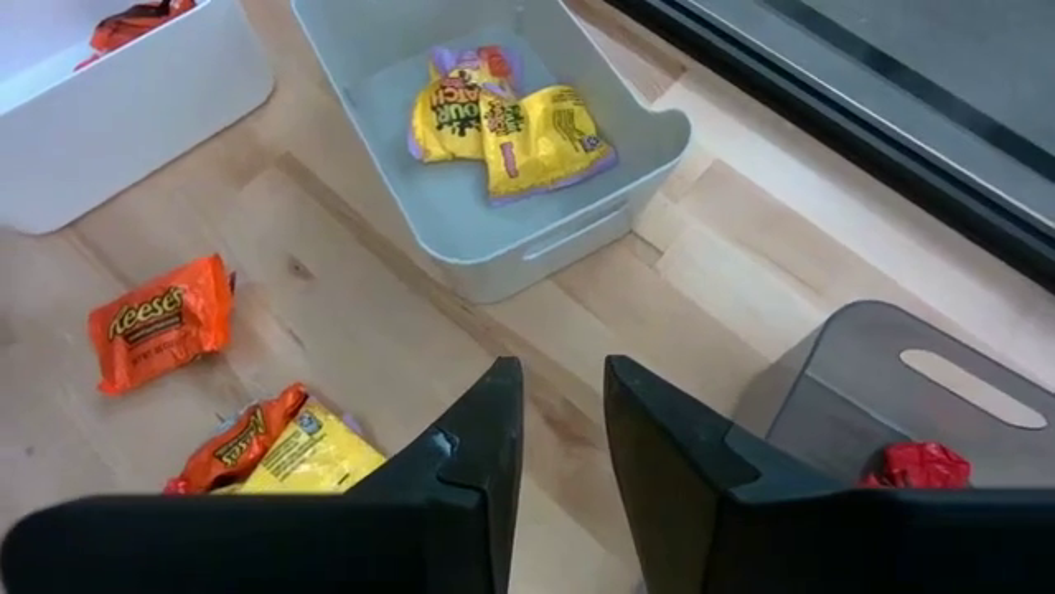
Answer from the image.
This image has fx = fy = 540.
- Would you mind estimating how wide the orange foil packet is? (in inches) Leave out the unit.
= 1.8
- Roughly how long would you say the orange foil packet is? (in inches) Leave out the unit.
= 3.2
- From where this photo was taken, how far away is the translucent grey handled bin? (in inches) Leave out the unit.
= 10.1
